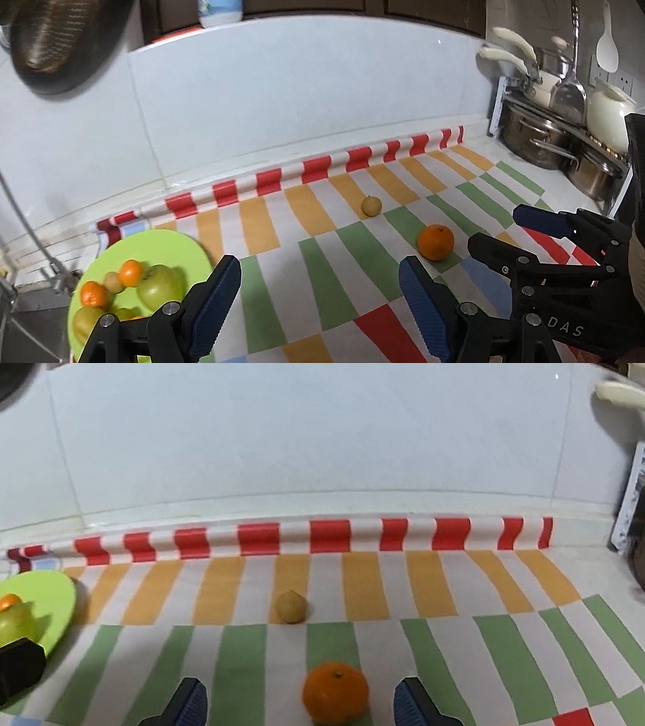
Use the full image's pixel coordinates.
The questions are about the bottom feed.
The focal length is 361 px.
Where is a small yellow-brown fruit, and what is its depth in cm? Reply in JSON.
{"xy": [291, 606], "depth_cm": 29.5}
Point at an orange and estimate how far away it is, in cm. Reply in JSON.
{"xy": [334, 693], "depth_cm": 20.8}
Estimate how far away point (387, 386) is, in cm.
30.8
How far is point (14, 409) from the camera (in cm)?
29.5
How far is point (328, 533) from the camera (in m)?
0.375
